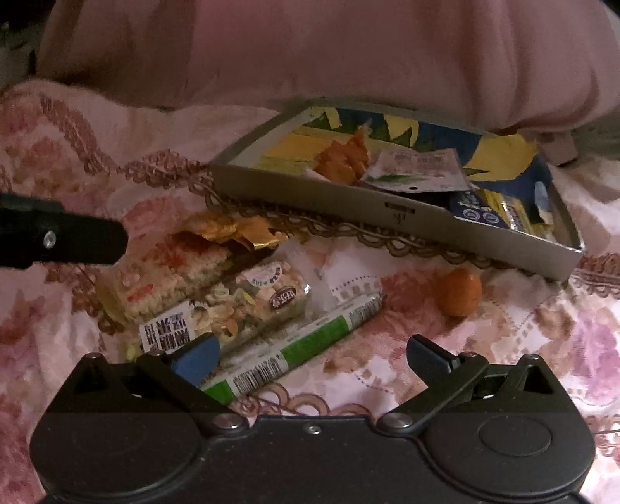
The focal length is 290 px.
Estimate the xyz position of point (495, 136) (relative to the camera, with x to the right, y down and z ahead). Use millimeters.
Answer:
(261, -188, 325)

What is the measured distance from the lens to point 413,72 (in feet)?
1.291

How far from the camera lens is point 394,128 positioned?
375mm

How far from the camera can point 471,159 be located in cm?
33.0

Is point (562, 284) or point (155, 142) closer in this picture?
point (562, 284)

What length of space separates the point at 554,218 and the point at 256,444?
31.5 cm

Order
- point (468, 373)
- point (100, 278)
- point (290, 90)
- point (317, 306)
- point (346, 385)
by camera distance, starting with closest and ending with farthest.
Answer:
1. point (468, 373)
2. point (346, 385)
3. point (317, 306)
4. point (100, 278)
5. point (290, 90)

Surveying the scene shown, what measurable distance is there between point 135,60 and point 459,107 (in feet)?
2.599

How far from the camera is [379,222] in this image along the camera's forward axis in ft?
0.736

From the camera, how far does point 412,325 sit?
0.595ft

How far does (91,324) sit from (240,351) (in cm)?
13.0

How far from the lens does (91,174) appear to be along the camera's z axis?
31.4 centimetres

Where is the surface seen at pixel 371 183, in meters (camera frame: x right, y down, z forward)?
(0.048, -0.070, 0.234)

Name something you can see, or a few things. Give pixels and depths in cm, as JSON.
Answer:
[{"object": "cracker pack", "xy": [171, 275], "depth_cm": 18.6}, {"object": "tray", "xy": [388, 222], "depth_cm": 22.0}, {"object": "green-and-white stick pack", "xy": [310, 337], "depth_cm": 16.6}, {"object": "nut bar", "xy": [251, 306], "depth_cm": 15.9}, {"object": "small orange snack", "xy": [459, 291], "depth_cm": 17.3}]

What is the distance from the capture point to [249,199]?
0.272 metres

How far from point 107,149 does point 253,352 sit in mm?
423

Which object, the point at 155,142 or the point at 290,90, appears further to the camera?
the point at 290,90

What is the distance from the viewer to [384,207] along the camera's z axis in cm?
21.1
